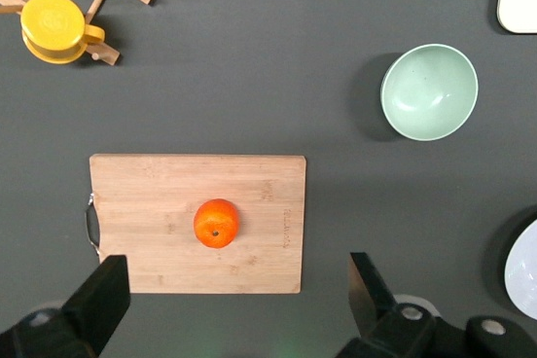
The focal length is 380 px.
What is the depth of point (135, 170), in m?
0.58
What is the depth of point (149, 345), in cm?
66.6
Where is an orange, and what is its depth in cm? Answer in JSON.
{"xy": [216, 219], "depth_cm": 54.3}
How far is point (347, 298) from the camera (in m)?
0.65
